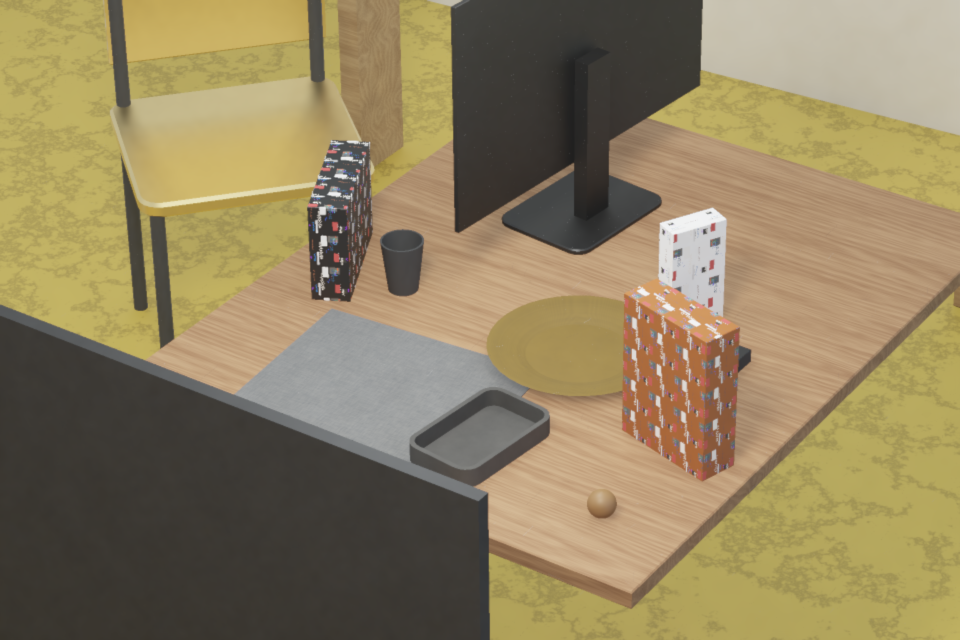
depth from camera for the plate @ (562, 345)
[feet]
14.1 feet.
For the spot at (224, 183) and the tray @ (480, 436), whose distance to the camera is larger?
The spot at (224, 183).
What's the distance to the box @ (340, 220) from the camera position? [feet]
14.2 feet.
